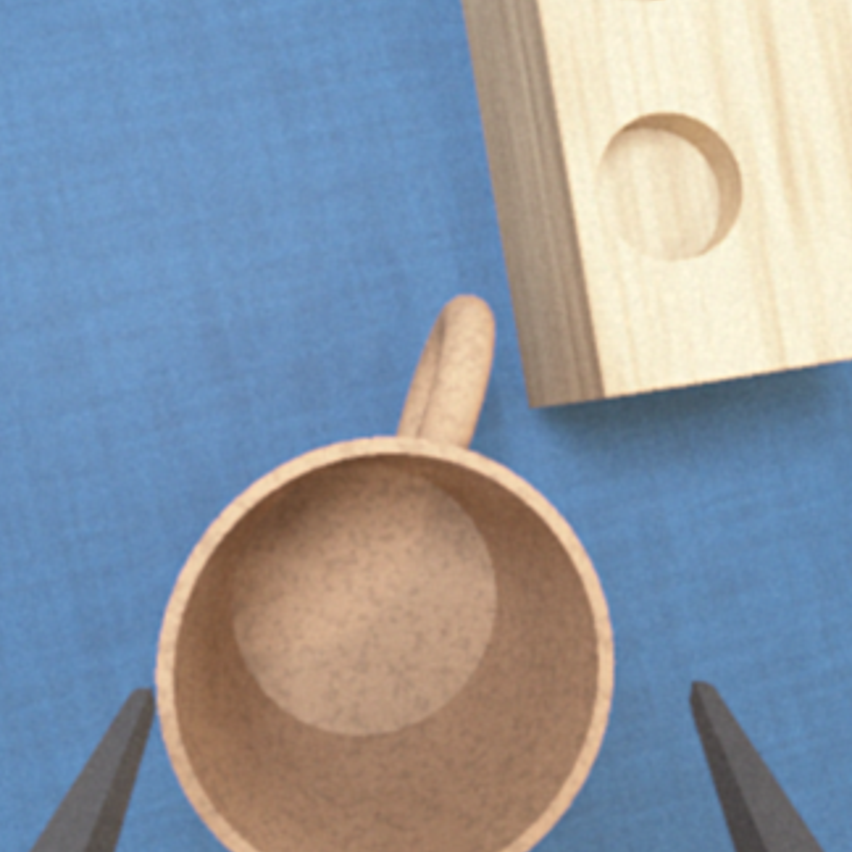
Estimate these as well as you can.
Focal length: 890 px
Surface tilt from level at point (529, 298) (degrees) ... 90
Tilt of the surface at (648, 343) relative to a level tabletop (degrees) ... 0
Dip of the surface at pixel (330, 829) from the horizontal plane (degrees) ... 89
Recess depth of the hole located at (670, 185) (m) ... 0.010
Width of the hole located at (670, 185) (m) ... 0.030
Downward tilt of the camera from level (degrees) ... 82
